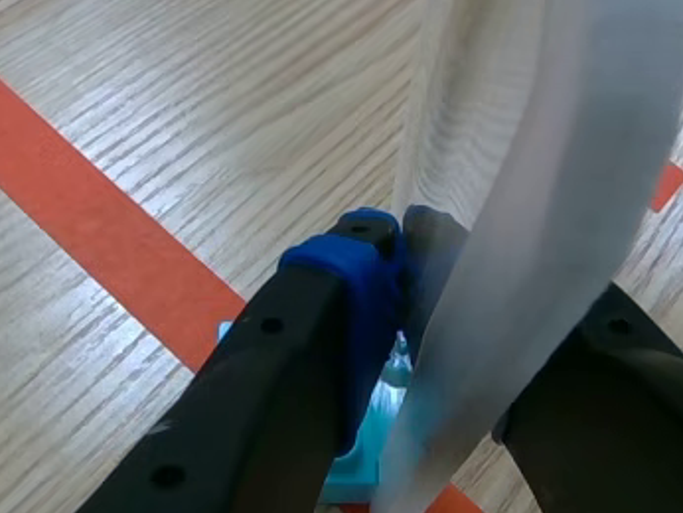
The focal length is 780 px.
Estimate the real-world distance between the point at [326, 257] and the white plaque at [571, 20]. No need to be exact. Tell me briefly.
Approximately 3in.
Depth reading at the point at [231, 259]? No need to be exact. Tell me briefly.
Maybe 7in.
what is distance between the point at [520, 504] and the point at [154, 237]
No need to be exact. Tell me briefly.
Around 4in, point to point.
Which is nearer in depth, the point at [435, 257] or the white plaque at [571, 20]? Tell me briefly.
The white plaque at [571, 20], by the look of it.
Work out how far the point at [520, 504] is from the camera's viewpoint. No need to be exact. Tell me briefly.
About 7in.
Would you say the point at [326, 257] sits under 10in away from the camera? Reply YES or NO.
YES
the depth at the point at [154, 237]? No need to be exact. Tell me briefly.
Approximately 7in.
